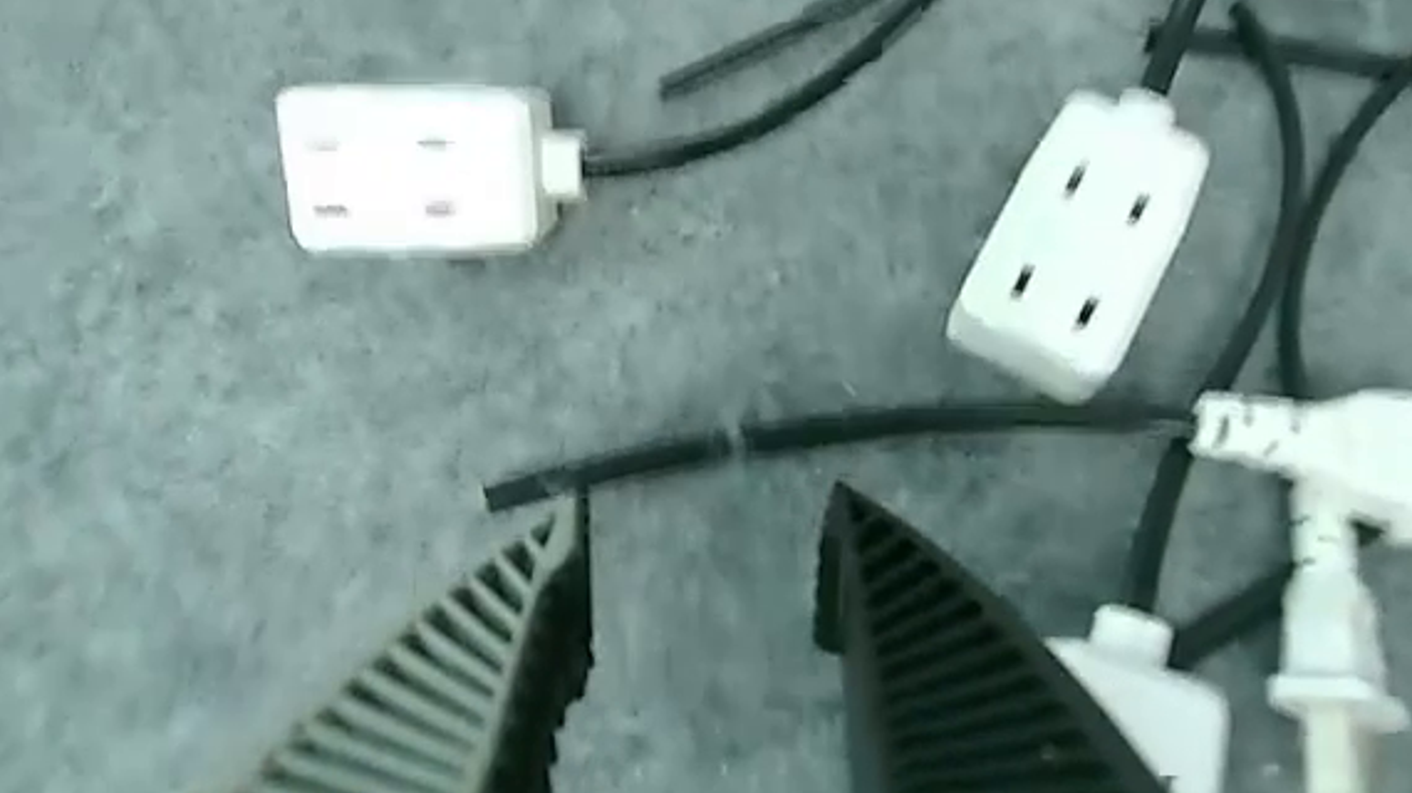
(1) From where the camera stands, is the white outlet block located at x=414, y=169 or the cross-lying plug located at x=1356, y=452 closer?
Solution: the cross-lying plug
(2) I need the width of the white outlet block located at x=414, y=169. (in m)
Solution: approximately 0.032 metres
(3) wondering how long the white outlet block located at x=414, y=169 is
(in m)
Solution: approximately 0.057 metres
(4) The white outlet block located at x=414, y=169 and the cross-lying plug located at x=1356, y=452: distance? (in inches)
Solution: approximately 6.7 inches
